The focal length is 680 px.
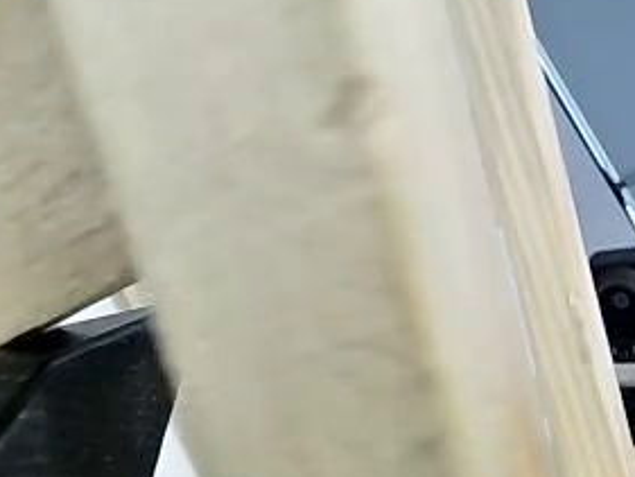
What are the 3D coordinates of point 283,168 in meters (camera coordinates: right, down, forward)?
(-0.002, -0.005, 0.048)

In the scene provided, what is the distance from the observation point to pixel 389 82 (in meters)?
0.045

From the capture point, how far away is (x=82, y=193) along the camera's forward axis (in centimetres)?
7.1

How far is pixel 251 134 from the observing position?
0.049m

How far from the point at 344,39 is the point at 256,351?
0.027 metres

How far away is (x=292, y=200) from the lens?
49 mm

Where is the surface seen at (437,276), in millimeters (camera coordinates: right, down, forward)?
(8, 3, 48)

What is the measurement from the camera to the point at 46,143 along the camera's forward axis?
0.070m

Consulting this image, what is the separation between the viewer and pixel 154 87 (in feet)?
0.165

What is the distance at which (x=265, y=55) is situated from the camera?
51mm

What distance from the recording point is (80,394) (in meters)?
0.075

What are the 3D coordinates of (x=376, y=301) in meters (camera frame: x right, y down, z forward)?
(0.004, 0.005, 0.050)

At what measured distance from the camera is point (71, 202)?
72mm

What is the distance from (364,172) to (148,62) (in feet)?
0.056
